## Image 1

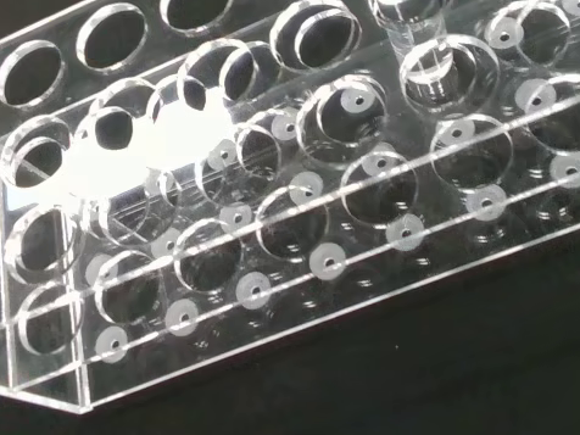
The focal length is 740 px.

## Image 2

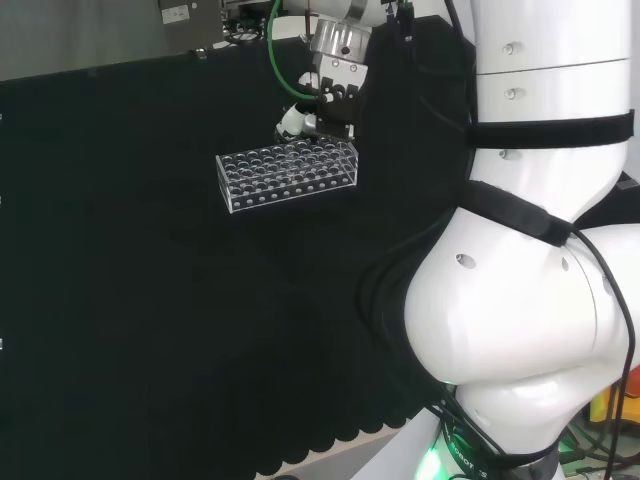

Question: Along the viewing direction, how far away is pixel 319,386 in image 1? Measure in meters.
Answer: 0.209 metres

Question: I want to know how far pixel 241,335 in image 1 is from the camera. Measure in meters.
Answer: 0.221 metres

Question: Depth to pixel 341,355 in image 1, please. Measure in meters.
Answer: 0.210 metres

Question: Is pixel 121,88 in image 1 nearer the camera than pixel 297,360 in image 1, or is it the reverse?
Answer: pixel 121,88 in image 1

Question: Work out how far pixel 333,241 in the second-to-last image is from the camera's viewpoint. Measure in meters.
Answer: 0.212 metres

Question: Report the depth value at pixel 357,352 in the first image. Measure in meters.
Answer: 0.209 metres

